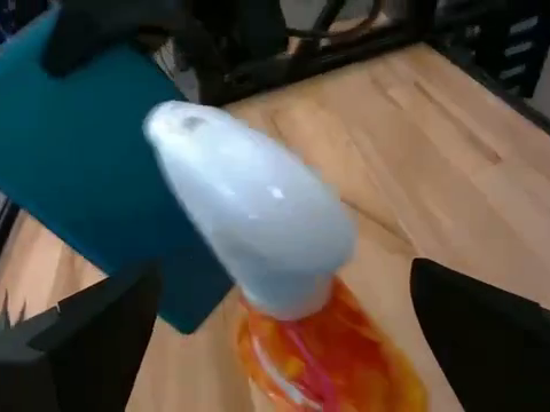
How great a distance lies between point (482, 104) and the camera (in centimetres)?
53.5

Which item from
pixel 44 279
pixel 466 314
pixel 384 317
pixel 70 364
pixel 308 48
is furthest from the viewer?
pixel 308 48

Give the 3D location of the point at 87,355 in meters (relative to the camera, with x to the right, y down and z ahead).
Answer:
(-0.035, 0.028, 0.066)

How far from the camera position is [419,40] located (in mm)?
685

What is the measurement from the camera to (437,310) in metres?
0.095

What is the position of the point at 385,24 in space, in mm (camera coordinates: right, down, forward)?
(204, -338, 702)

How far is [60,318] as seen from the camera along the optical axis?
6.6cm

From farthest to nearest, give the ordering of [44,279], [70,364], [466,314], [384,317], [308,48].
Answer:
1. [308,48]
2. [44,279]
3. [384,317]
4. [466,314]
5. [70,364]

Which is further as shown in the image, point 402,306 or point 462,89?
point 462,89

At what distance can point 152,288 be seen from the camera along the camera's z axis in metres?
0.097

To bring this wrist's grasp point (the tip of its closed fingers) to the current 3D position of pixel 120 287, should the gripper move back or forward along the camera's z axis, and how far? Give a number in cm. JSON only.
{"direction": "back", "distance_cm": 2.9}

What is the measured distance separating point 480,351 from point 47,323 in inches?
3.41

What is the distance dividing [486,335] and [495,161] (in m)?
0.441

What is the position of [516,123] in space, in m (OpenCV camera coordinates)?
(0.308, -0.106, 0.492)

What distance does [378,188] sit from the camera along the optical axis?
46.9 centimetres

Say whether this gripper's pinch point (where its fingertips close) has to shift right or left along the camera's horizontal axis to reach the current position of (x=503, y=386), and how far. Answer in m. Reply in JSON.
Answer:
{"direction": "right", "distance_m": 0.041}

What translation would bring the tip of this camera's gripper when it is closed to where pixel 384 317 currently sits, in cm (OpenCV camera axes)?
(9.9, 8.4, 24.2)

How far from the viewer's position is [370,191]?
46.9 cm

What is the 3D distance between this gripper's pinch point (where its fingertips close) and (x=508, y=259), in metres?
0.339

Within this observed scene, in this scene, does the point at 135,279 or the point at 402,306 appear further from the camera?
the point at 402,306

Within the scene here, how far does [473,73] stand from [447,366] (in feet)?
2.016

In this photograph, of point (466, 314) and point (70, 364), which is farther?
point (466, 314)

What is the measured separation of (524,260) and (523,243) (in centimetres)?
2.1

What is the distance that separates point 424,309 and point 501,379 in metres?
0.027

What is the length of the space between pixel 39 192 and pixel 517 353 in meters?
0.146

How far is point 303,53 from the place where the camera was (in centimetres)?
69.5

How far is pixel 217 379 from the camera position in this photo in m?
0.341
